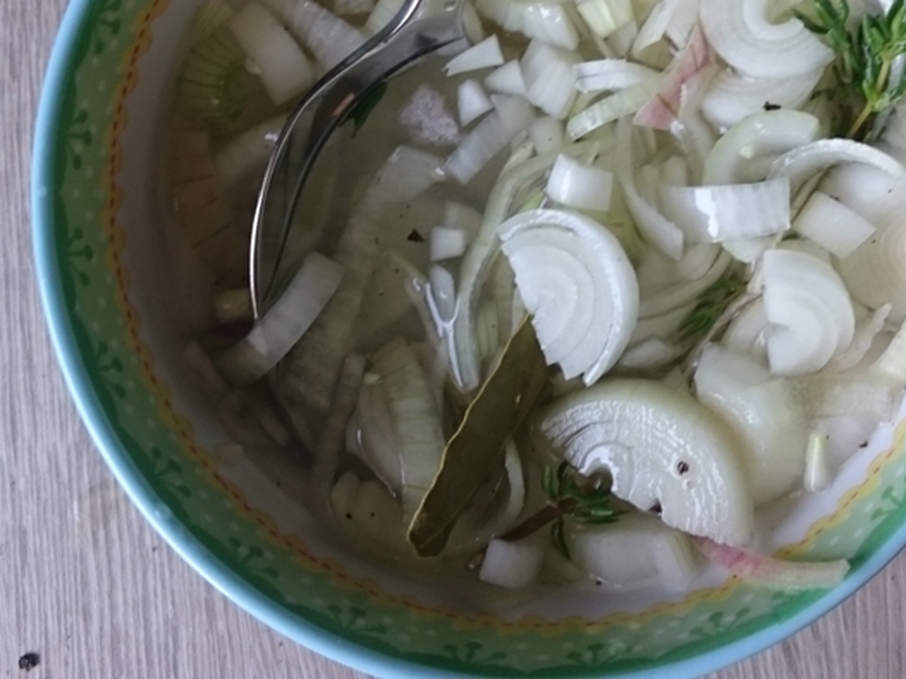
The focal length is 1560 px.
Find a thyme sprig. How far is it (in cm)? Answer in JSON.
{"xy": [870, 59], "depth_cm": 24.0}
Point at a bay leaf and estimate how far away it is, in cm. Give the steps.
Position in the image: (480, 439)
Endpoints: (416, 552), (535, 332)
Span in the image = √((535 − 416)² + (552 − 332)²) = 250 px
Physical span ≈ 3.9 cm
Distance from the camera = focal length × physical span ÷ span in the image = 1560 × 3.9 ÷ 250 = 24.3 cm
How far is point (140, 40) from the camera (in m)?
0.24
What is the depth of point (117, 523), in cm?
25.4
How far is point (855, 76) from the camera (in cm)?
24.4
